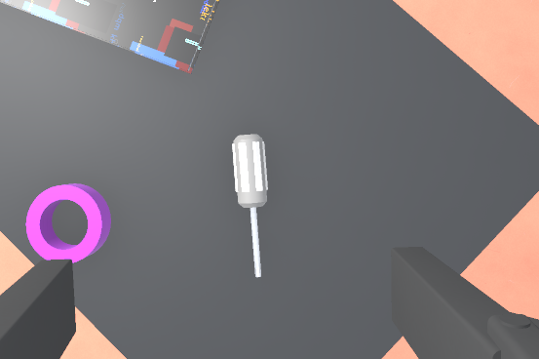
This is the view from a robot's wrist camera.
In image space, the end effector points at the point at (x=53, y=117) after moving up.
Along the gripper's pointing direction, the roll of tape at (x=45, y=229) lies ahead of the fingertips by 0.22 meters.
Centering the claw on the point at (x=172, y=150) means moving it 0.04 meters left and 0.01 meters up.
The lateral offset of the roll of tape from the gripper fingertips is 0.12 meters left.
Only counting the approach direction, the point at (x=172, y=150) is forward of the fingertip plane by 0.23 meters.
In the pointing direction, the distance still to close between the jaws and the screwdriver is 0.21 meters.
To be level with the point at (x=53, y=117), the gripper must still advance 0.25 meters.
